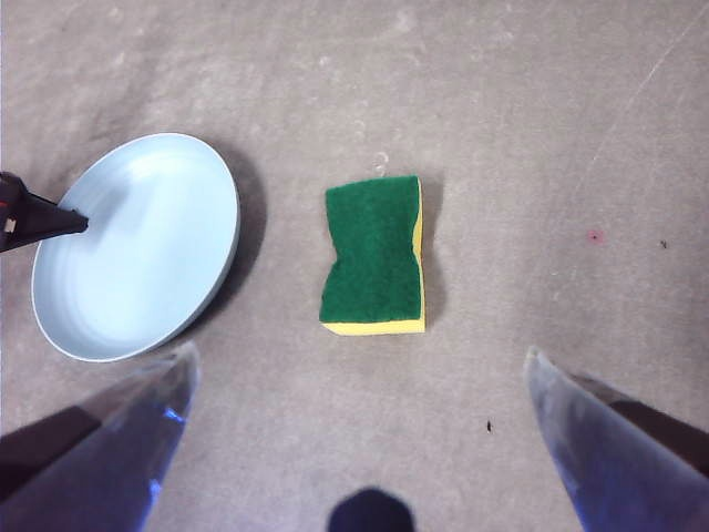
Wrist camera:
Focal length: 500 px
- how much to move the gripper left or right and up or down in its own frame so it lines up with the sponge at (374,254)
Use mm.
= right: 8, down: 37
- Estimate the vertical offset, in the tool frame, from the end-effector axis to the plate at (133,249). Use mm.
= down: 71
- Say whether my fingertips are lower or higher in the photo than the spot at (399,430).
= higher
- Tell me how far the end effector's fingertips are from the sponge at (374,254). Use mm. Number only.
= 188
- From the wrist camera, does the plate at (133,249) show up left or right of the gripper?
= left
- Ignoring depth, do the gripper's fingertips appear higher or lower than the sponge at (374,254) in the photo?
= lower
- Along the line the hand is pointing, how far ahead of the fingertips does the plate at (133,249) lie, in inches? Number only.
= 11.4
